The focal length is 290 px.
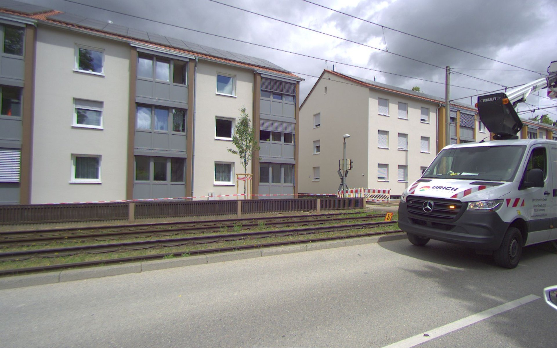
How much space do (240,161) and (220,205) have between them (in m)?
6.56

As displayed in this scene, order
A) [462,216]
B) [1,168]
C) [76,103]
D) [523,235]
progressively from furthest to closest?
1. [76,103]
2. [1,168]
3. [523,235]
4. [462,216]

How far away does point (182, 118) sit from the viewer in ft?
53.0

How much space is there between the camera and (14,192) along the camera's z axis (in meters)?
12.5

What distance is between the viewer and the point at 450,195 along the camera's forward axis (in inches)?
198

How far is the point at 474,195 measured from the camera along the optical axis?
4828 mm

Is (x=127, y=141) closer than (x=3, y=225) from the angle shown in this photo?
No

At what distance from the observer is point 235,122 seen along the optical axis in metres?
15.0

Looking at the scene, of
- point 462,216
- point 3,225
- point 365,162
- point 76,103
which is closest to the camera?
point 462,216

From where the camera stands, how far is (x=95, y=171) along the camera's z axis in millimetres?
14691

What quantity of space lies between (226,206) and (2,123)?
34.0 feet

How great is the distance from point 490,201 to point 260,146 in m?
14.3

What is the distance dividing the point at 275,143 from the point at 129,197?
9401 millimetres

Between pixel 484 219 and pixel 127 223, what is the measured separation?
31.0 ft

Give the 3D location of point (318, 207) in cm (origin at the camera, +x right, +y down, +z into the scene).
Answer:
(181, 145, 1382)

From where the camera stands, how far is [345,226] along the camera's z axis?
9.41 m

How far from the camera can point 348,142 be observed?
24.7 metres

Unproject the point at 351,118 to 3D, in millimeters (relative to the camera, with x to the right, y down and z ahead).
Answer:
(6060, -4724, 24482)

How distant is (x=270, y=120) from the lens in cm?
1836

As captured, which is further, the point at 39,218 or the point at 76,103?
the point at 76,103

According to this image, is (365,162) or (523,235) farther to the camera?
(365,162)

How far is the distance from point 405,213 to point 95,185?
47.8 ft

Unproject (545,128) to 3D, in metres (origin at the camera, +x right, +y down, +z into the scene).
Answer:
(34.62, -5.98, 37.33)
